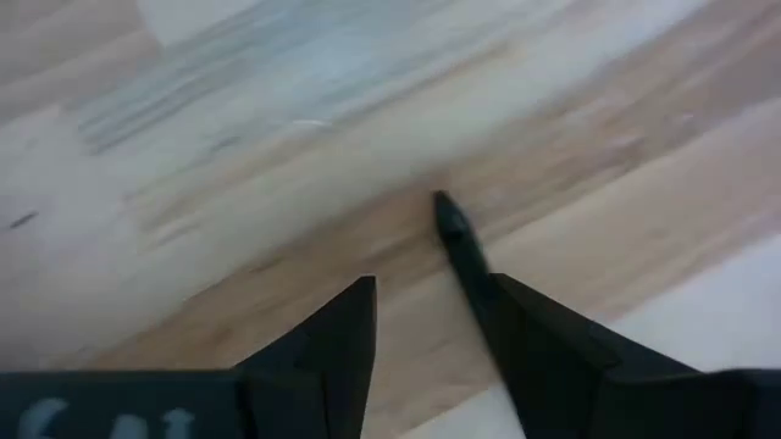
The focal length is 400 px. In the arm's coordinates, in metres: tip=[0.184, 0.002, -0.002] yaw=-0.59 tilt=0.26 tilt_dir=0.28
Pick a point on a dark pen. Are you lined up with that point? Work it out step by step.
Dark pen: at (464, 249)
Spot straight below the gripper: (421, 280)
Error right in the image ~ 0.012 m
Error up in the image ~ 0.009 m
Image right, in the arm's axes = (cos(yaw), sin(yaw)) = (cos(-0.59), sin(-0.59)) = (0.831, -0.556)
Image up, in the arm's axes = (-sin(yaw), cos(yaw)) = (0.556, 0.831)
Move = error right * image right + error up * image up = 0.012 * (0.831, -0.556) + 0.009 * (0.556, 0.831) = (0.015, 0.001) m
Target = tip + move = (0.184, 0.002) + (0.015, 0.001) = (0.199, 0.003) m
Distance to move = sqrt(0.015**2 + 0.001**2) = 0.015 m
Lined up (within 0.02 m)? 0.015 < 0.02, so yes
